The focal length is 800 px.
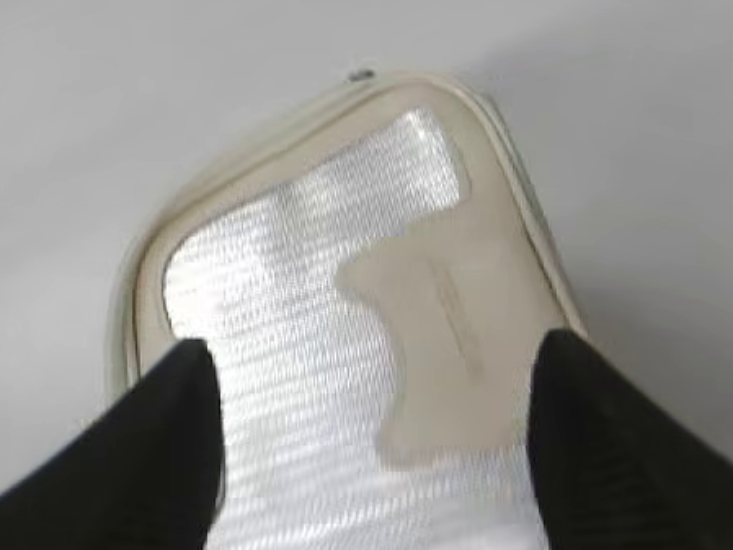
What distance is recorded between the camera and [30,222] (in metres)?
0.492

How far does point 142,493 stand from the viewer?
89 mm

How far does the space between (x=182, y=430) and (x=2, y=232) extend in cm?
44.5

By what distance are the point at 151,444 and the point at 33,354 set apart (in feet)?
1.287

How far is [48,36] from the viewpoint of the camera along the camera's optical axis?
0.563m

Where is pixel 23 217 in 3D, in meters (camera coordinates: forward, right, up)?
(0.496, -0.209, 0.035)

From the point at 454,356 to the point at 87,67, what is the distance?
1.310 ft

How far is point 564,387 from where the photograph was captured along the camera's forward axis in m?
0.102

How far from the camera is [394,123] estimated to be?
0.275 m

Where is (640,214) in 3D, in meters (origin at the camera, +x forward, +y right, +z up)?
(0.369, 0.127, 0.028)

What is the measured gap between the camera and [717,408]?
1.065 ft

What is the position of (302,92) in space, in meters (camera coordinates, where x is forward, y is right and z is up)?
(0.467, -0.037, 0.108)

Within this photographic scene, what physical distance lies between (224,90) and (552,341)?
1.345 feet

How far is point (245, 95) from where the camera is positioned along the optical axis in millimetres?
481

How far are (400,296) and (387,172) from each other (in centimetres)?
4.5

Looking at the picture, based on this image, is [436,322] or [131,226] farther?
[131,226]

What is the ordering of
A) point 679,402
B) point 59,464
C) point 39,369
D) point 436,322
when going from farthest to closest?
1. point 39,369
2. point 679,402
3. point 436,322
4. point 59,464

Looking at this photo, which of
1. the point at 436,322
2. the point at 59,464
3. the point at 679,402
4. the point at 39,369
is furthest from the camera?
the point at 39,369

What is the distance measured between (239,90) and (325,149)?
8.89 inches

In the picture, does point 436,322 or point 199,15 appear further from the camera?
point 199,15

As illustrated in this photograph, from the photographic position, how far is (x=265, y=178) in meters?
0.281

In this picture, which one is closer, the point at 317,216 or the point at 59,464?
the point at 59,464

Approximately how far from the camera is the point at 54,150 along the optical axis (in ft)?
1.679
